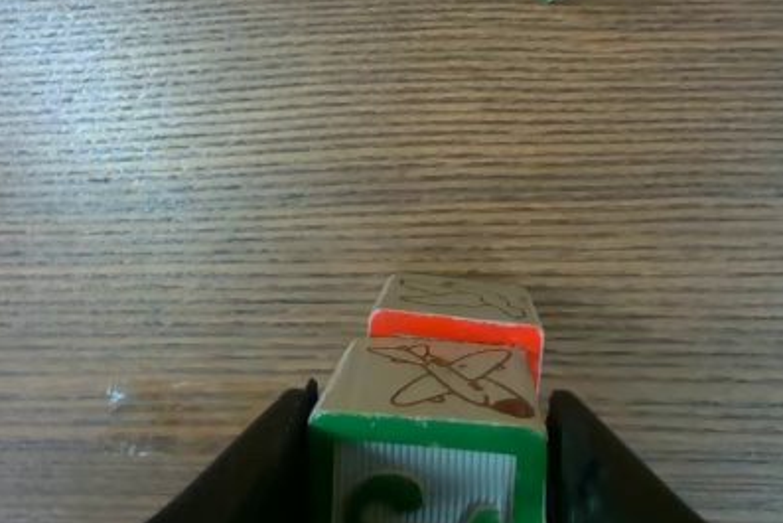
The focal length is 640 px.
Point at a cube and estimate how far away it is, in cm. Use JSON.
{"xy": [425, 421], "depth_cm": 7.6}
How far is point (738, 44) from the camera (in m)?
0.13
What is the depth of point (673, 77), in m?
0.13
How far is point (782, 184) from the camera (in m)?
0.13
